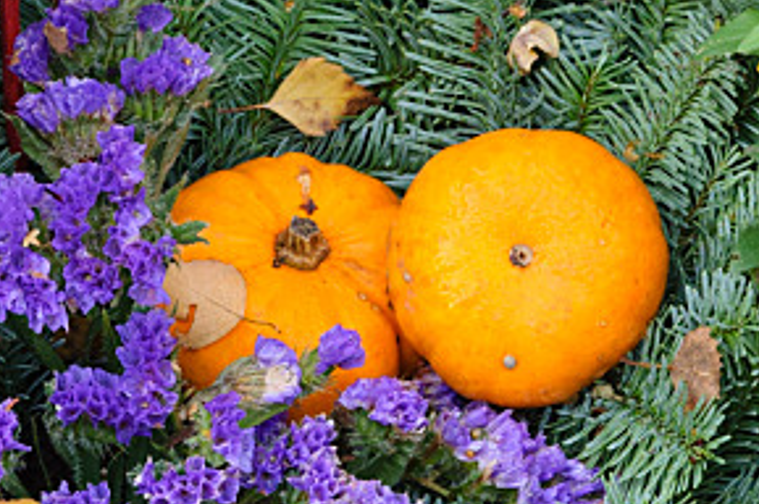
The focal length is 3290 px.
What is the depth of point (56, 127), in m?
0.795
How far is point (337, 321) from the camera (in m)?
0.849
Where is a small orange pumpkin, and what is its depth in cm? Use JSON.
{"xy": [523, 263], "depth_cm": 83.9}
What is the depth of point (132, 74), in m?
0.799
